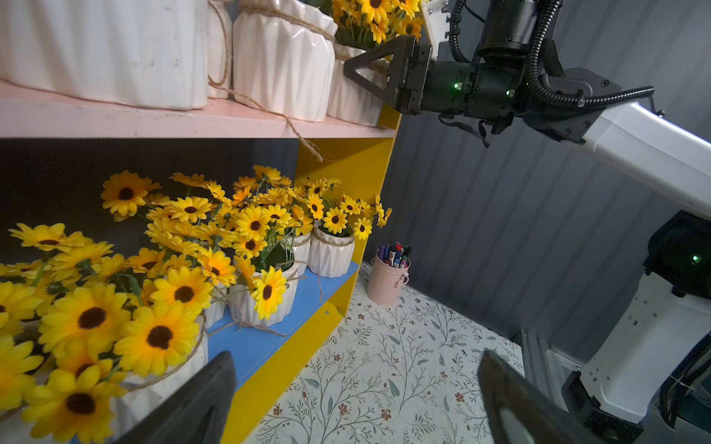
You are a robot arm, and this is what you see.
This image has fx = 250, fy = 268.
Relative to my fingertips, how far to the side is the blue board at column 250, row 344 (millimeters)?
Close to 135 mm left.
How far away along the pointing direction is the blue board at column 250, row 344 from the gripper fingertips (millimeters)?
I'd say 156 mm.
